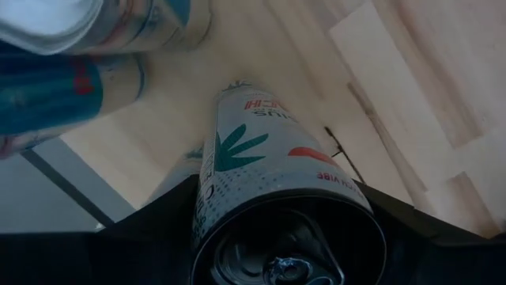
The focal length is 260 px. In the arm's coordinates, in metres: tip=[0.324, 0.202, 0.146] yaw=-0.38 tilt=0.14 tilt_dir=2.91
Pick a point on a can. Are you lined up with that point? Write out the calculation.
Can: pixel (269, 172)
Spot straight below the gripper: (278, 189)
Error right in the picture ~ -0.001 m
Error up in the picture ~ 0.024 m
Picture right, in the arm's axes = (cos(yaw), sin(yaw)) = (cos(-0.38), sin(-0.38)) = (0.929, -0.371)
Picture up, in the arm's axes = (-sin(yaw), cos(yaw)) = (0.371, 0.929)
Move = error right * picture right + error up * picture up = -0.001 * (0.929, -0.371) + 0.024 * (0.371, 0.929) = (0.008, 0.023) m
Target = tip + move = (0.324, 0.202) + (0.008, 0.023) = (0.332, 0.225) m
Length of the move = sqrt(0.008**2 + 0.023**2) = 0.024 m
Lined up (within 0.02 m)? 0.024 >= 0.02, so no
